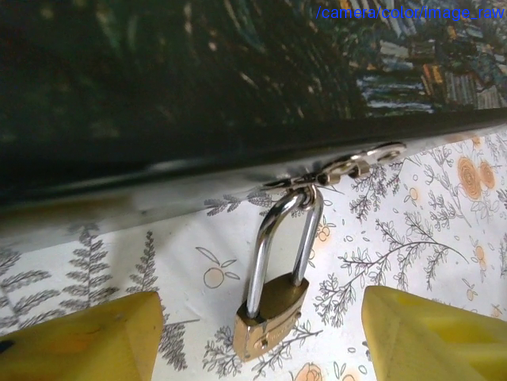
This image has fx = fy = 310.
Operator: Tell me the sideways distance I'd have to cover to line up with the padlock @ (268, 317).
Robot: 0.2 cm to the right
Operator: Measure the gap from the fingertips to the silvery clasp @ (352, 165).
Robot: 5.4 cm
